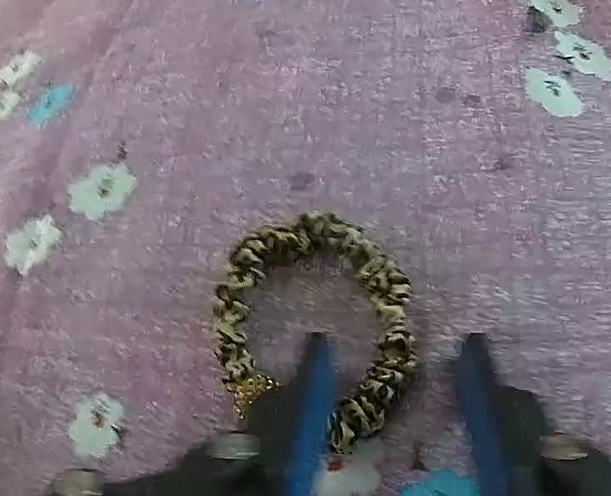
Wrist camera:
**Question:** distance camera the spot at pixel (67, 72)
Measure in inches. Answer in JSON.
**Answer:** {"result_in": 8.5}

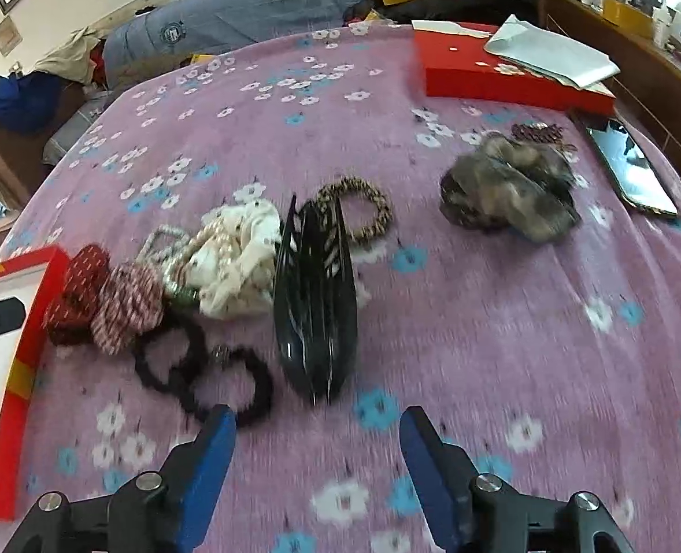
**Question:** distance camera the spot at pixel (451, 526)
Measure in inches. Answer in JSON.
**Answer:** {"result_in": 2.2}

